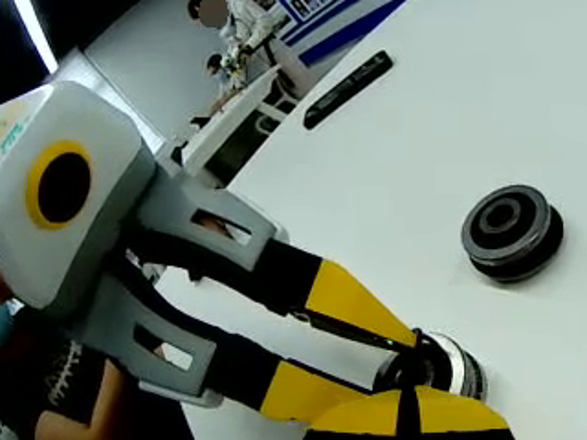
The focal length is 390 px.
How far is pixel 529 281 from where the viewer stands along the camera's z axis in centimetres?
13.7

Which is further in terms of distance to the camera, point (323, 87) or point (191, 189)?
point (323, 87)

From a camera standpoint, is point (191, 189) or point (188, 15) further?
point (188, 15)

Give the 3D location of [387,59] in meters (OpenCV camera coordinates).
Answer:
(0.121, -0.222, 0.493)

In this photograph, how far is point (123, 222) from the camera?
0.15 metres

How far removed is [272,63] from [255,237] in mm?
2271

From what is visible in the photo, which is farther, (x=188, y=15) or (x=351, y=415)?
(x=188, y=15)

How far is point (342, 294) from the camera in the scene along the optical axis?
0.14 m

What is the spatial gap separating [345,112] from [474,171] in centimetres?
29.6

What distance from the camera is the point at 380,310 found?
135mm

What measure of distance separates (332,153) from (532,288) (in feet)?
1.00

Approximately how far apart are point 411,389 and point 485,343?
46mm

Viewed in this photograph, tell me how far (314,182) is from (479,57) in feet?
0.68

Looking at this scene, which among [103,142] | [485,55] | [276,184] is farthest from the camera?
[276,184]

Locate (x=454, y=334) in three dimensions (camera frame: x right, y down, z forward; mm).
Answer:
(66, 50, 151)

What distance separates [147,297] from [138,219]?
31 mm

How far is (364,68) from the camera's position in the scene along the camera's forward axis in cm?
52.3

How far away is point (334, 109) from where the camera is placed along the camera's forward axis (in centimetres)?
53.0

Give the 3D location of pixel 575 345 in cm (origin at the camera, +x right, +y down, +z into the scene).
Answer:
(9.4, 4.6, 10.4)

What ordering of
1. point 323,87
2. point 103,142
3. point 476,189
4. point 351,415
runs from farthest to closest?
point 323,87 > point 476,189 > point 103,142 > point 351,415

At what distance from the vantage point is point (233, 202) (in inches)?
6.06

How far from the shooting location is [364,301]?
0.14m

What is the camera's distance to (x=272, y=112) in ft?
6.77
